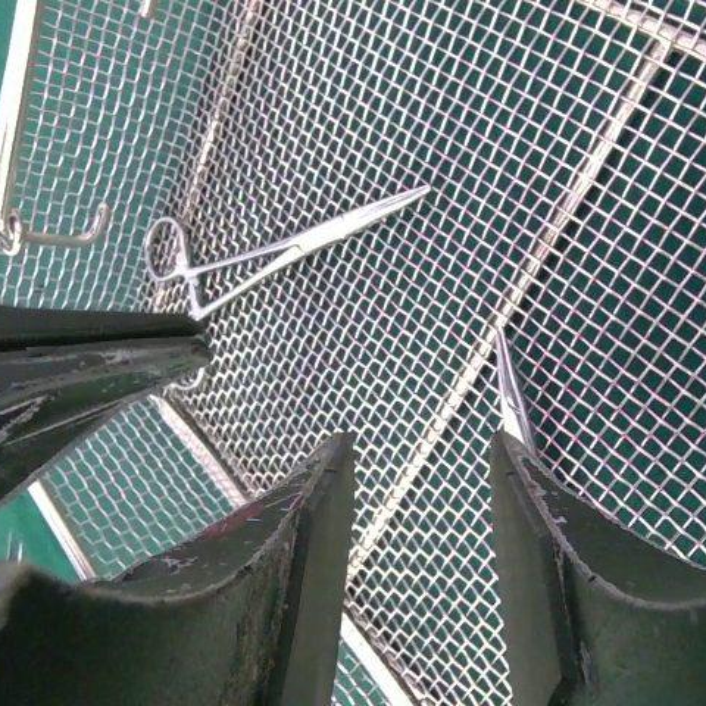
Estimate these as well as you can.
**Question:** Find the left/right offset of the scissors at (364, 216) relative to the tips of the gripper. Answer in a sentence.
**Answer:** I'd say 2.2 centimeters left.

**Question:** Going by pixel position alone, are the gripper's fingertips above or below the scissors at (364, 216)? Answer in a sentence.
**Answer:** The gripper's fingertips appear below the scissors at (364, 216) in the frame.

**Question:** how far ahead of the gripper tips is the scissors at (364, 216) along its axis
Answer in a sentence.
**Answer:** I'd say 9.6 centimeters.

